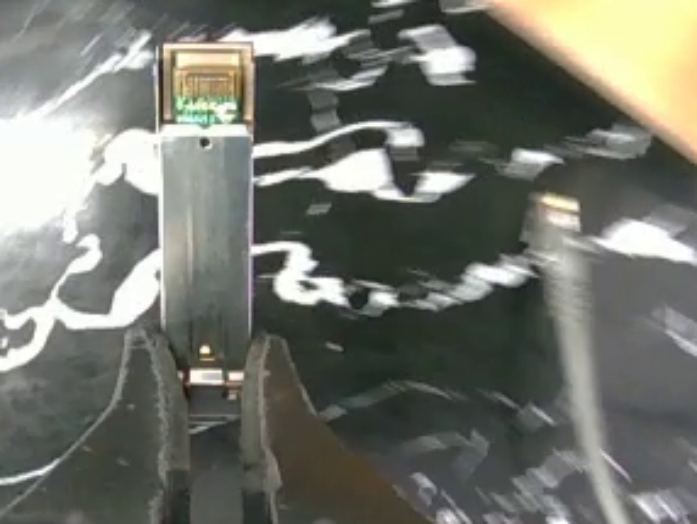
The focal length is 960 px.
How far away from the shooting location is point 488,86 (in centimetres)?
33.9

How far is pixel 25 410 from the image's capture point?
32.4 centimetres

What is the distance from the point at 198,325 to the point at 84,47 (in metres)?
0.20

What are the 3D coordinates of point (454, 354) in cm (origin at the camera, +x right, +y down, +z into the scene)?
(3.7, 3.3, 35.3)

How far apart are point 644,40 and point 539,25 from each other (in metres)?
0.04

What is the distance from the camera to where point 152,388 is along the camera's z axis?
0.383 ft

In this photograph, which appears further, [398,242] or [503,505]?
[503,505]

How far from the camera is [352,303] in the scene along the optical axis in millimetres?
342

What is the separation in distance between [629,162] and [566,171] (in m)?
0.02

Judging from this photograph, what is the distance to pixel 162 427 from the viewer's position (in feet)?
0.34

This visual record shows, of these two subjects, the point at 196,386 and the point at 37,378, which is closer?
the point at 196,386

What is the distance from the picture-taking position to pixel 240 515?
34.6 cm

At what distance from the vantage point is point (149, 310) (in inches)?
12.87

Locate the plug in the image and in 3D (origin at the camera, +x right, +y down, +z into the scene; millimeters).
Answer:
(203,210), at (-21, -7, 137)

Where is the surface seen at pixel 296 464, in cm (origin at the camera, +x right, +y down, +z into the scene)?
(-0.5, 2.0, 9.4)

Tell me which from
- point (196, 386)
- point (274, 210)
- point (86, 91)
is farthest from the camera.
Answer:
point (274, 210)

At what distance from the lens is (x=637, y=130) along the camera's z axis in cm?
35.3

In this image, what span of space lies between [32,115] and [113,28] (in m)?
0.04
